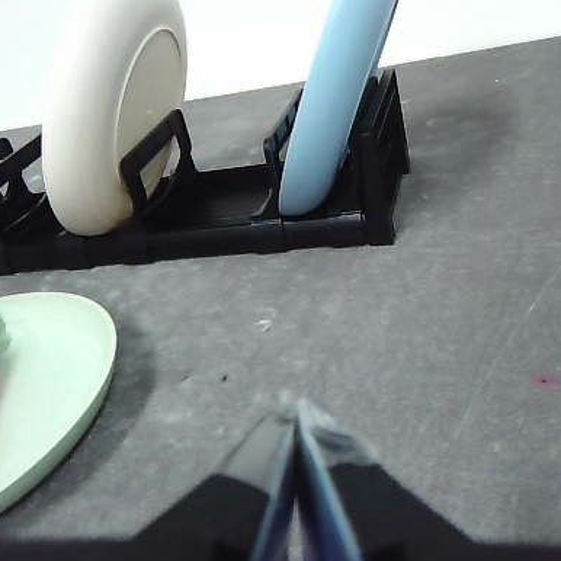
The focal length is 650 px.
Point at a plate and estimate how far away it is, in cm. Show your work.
Location: (349, 50)
Endpoints: (312, 66), (364, 84)
Apparent size = √((364 - 312)² + (84 - 66)²) = 55 px
Actual size ≈ 3.0 cm
Depth = focal length × actual size / apparent size = 650 × 3.0 / 55 = 35.5 cm
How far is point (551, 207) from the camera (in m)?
0.410
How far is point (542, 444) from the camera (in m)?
0.264
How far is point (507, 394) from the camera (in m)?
0.290
